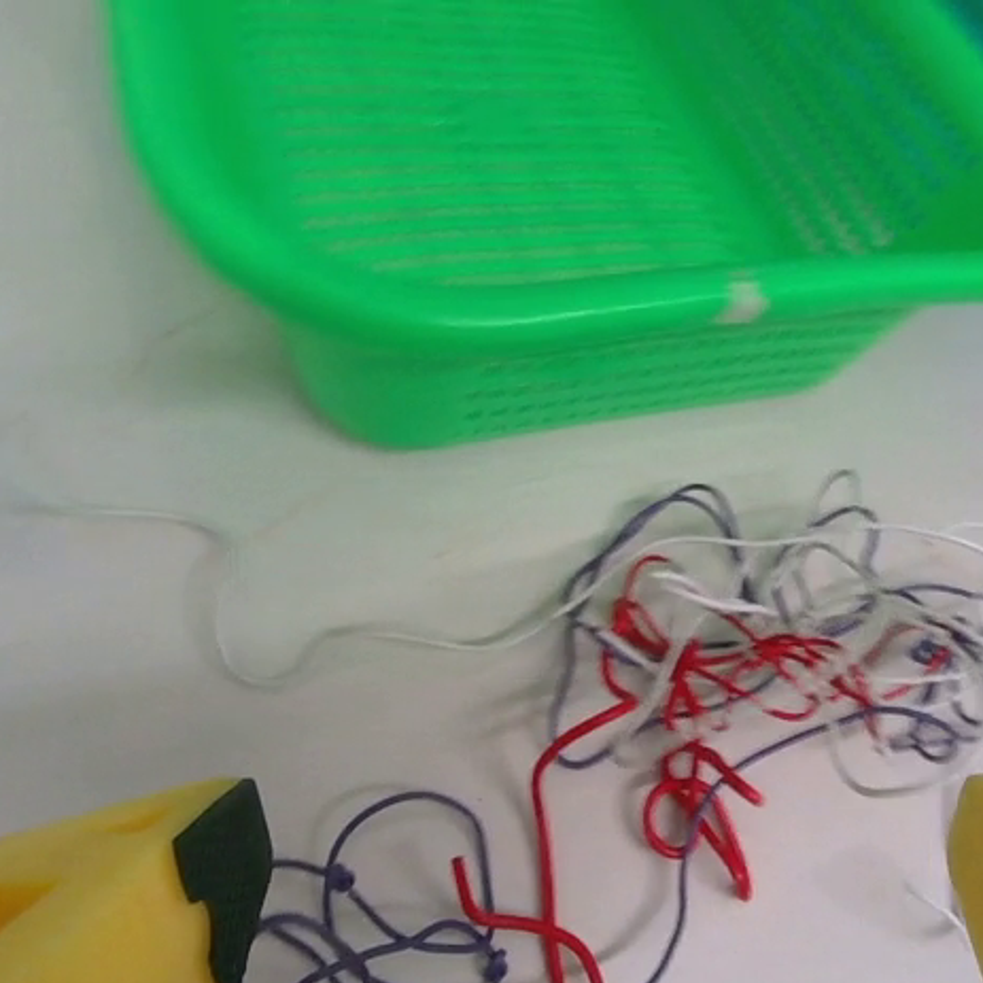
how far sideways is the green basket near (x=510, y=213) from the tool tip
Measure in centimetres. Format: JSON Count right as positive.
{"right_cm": -3.5}

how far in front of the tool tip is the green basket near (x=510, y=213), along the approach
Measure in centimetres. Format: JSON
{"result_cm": 26.1}

